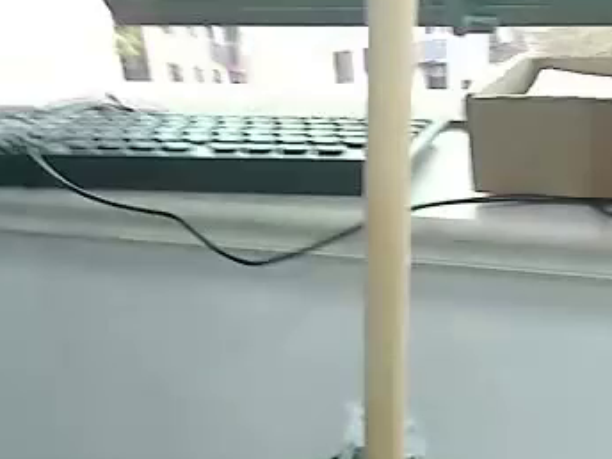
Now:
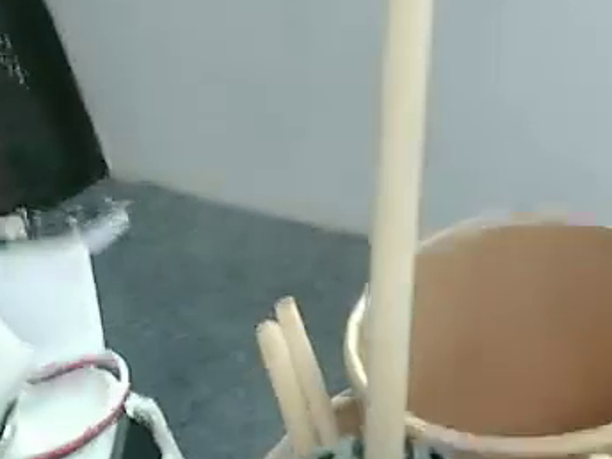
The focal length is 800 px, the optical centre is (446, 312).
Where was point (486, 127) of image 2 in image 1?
[235, 431]
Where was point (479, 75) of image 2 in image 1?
[223, 394]
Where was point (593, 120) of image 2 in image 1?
[318, 423]
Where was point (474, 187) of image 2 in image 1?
out of view
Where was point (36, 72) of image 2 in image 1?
out of view
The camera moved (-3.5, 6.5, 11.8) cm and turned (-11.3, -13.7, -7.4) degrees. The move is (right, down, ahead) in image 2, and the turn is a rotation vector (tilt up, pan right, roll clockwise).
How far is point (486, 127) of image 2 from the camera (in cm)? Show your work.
Same point in image 1: (235, 431)
Lens distortion: small
Without the rotation = (235, 431) rotated by (11.3, 13.7, 7.4) degrees = (429, 256)
Parallax in y = 256 - 127 = 129 px
Pixels from centre = 256 - 312 = -56 px
Depth = (focal length × move down - pixels from centre × move ahead) / parallax = (800 × 6.5 - (-56) × 11.8) / 129 = (5200 - (-660.8)) / 129 = 5860.8 / 129 = 45.4 cm
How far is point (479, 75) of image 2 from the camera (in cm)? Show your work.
Same point in image 1: (223, 394)
Lens distortion: small
Without the rotation = (223, 394) rotated by (11.3, 13.7, 7.4) degrees = (421, 219)
Parallax in y = 219 - 75 = 144 px
Pixels from centre = 219 - 312 = -93 px
Depth = (focal length × move down - pixels from centre × move ahead) / parallax = (800 × 6.5 - (-93) × 11.8) / 144 = (5200 - (-1097.4)) / 144 = 6297.4 / 144 = 43.7 cm
